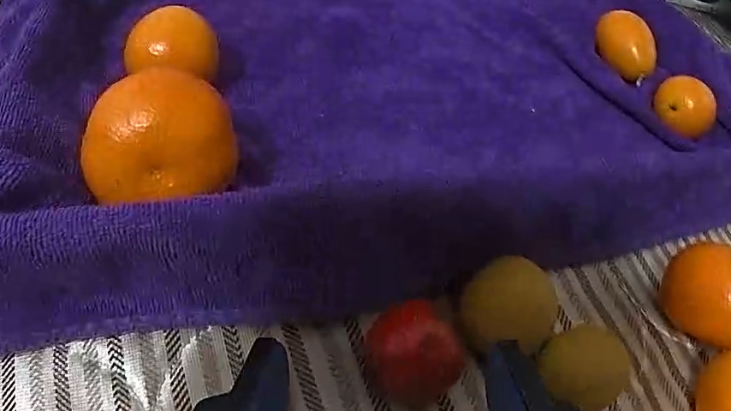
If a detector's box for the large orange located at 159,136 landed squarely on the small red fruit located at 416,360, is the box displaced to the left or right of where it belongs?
right
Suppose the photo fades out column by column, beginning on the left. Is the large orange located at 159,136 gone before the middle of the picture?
yes
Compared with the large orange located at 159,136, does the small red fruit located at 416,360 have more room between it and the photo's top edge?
yes
